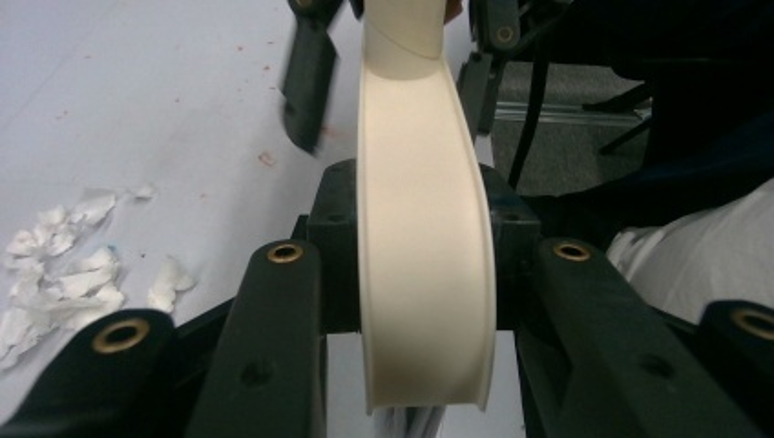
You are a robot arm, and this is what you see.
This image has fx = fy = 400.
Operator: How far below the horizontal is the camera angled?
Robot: 55°
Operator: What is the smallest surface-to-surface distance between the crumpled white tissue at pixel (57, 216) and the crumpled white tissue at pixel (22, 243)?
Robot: 8 millimeters
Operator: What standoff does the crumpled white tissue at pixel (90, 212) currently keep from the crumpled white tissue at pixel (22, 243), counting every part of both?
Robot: 19 millimeters
